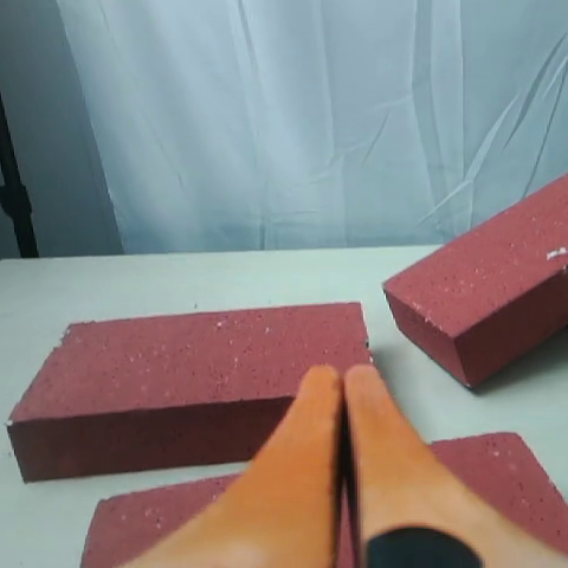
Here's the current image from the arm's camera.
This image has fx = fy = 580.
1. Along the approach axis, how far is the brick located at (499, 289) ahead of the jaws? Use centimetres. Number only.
31.7
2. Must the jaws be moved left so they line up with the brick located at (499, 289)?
no
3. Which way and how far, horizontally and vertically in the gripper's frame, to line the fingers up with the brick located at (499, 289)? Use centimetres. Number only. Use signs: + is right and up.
(12.6, -11.1)
